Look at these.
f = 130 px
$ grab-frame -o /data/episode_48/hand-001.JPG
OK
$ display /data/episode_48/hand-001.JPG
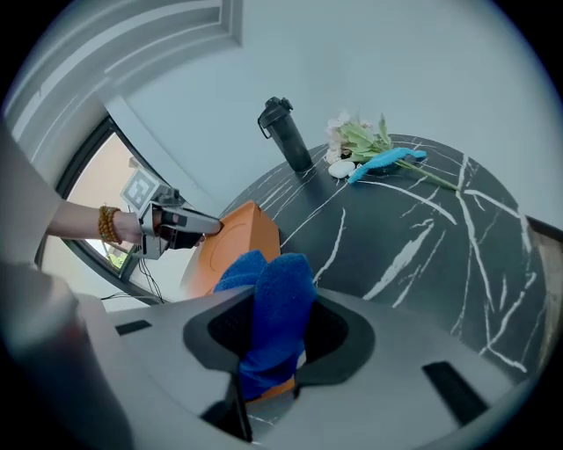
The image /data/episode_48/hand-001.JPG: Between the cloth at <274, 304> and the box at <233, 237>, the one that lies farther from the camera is the box.
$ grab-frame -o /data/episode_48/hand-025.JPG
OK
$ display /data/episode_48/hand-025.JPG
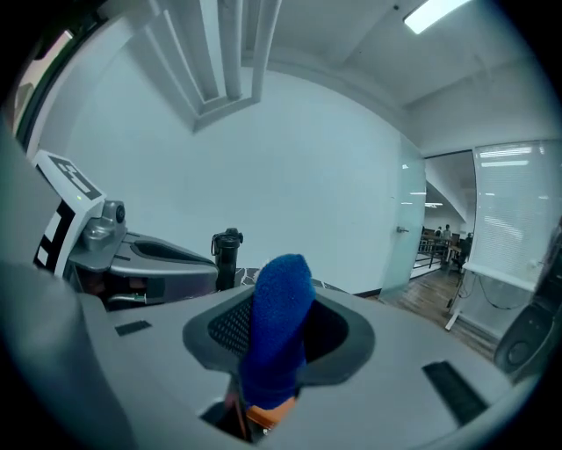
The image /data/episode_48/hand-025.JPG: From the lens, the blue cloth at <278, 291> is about 8 cm away.
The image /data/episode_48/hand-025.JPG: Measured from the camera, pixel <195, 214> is 100 cm away.
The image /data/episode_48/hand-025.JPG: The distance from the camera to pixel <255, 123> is 102 cm.
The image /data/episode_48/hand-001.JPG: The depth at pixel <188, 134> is 60 cm.
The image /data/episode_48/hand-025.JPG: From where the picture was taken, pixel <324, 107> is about 112 cm away.
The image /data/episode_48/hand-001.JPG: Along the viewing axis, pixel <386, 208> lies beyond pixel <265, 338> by 9 cm.
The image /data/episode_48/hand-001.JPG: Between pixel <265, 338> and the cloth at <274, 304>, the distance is 3 cm.
